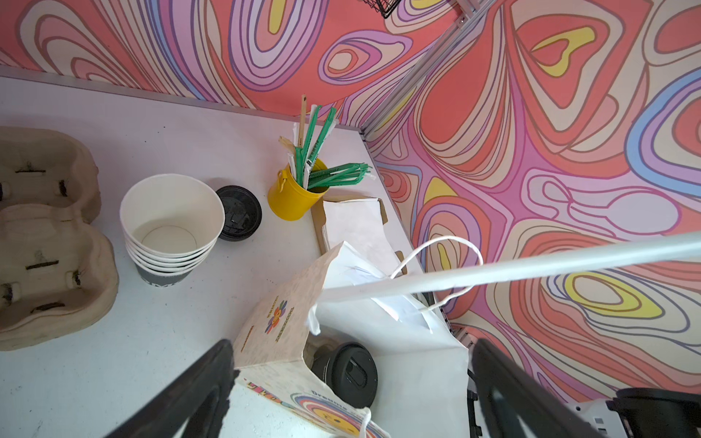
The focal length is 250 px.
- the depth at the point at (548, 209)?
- 589 millimetres.
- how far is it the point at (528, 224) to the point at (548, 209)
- 53 millimetres.
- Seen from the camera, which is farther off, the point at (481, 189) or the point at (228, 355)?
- The point at (481, 189).
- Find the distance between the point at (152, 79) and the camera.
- 479 millimetres.
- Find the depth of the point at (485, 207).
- 688 millimetres.
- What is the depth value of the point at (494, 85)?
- 641 millimetres.
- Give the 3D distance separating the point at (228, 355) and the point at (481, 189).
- 737 millimetres.
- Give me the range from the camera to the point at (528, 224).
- 621 millimetres.
